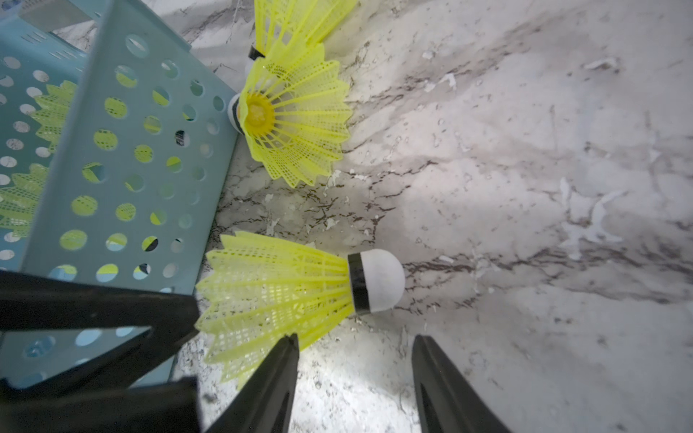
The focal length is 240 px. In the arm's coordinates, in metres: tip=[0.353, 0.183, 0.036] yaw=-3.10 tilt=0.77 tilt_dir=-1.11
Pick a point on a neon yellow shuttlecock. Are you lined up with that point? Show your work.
Neon yellow shuttlecock: pixel (278, 288)
Going straight down, the gripper lands at: (370, 336)
Gap right in the picture ≈ -0.027 m
Gap up in the picture ≈ 0.023 m
Picture right, in the arm's axes = (cos(yaw), sin(yaw)) = (cos(-3.10), sin(-3.10)) = (-0.999, -0.042)
Picture up, in the arm's axes = (-sin(yaw), cos(yaw)) = (0.042, -0.999)
Move = gap right × picture right + gap up × picture up = -0.027 × (-0.999, -0.042) + 0.023 × (0.042, -0.999) = (0.028, -0.022) m
New position = tip + move = (0.353, 0.183) + (0.028, -0.022) = (0.381, 0.161) m
Distance to move = √(0.028² + (-0.022)²) = 0.036 m
Lined up (within 0.02 m)? 0.036 ≥ 0.02, so no
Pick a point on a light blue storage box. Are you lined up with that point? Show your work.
Light blue storage box: pixel (124, 161)
Going straight down, the gripper lands at: (370, 336)
Gap right in the picture ≈ -0.104 m
Gap up in the picture ≈ 0.076 m
Picture right, in the arm's axes = (cos(yaw), sin(yaw)) = (cos(-3.10), sin(-3.10)) = (-0.999, -0.042)
Picture up, in the arm's axes = (-sin(yaw), cos(yaw)) = (0.042, -0.999)
Move = gap right × picture right + gap up × picture up = -0.104 × (-0.999, -0.042) + 0.076 × (0.042, -0.999) = (0.107, -0.072) m
New position = tip + move = (0.353, 0.183) + (0.107, -0.072) = (0.460, 0.111) m
Distance to move = √(0.107² + (-0.072)²) = 0.129 m
Lined up (within 0.02 m)? 0.129 ≥ 0.02, so no
